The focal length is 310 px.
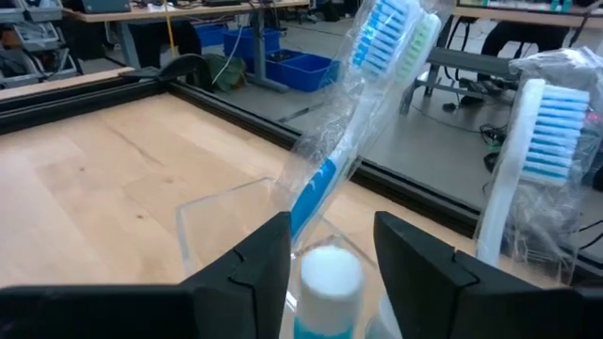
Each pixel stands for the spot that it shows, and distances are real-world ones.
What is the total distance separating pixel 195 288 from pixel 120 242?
239 mm

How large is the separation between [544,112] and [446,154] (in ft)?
7.027

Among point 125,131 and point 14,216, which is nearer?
point 14,216

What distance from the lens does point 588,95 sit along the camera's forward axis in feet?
0.262

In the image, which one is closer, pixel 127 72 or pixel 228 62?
pixel 127 72

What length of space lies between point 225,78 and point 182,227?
9.009ft

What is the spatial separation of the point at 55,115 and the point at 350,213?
1.333ft

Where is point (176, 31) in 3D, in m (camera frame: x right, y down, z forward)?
(-0.949, -1.046, 2.275)

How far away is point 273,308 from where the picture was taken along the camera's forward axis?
0.075m

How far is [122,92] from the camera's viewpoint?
1.479ft

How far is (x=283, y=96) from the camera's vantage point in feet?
9.206

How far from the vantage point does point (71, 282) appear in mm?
203

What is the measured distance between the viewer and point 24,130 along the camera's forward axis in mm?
376

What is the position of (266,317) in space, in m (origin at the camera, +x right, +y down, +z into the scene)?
(-0.008, 0.033, 0.068)

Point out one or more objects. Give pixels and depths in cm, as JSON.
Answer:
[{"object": "white-capped blue tube", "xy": [330, 292], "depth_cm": 9.0}]

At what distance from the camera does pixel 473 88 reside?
239.4cm

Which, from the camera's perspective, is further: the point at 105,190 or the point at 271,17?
the point at 271,17

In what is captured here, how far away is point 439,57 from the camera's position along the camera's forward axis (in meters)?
2.201
